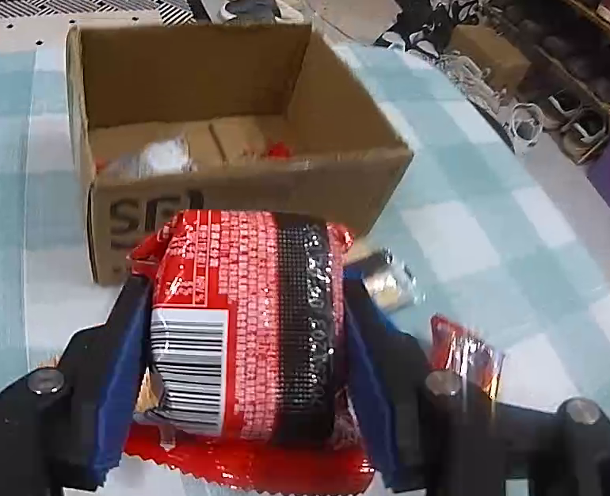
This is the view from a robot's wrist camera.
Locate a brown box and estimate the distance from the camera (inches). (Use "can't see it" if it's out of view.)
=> (181, 77), 15 inches
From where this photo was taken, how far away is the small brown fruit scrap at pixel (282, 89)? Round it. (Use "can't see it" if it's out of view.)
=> can't see it
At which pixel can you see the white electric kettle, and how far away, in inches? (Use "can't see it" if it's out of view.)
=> can't see it
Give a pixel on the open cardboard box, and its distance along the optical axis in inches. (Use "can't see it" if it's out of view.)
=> (228, 116), 17 inches
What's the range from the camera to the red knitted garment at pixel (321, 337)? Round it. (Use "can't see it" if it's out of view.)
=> can't see it
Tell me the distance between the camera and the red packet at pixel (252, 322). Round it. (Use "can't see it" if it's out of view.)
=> 4 inches
